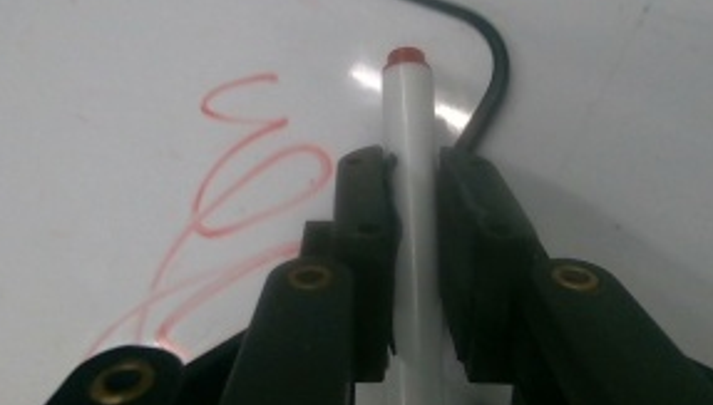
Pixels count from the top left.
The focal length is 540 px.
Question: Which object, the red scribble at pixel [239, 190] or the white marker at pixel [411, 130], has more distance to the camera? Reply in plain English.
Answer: Of the red scribble at pixel [239, 190] and the white marker at pixel [411, 130], the one sitting further away is the red scribble.

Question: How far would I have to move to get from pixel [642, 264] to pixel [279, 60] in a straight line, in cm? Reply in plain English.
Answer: A string stretched from pixel [642, 264] to pixel [279, 60] would measure 10.0 cm.

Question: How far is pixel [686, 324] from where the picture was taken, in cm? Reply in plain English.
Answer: In camera coordinates, pixel [686, 324] has a depth of 10.0 cm.

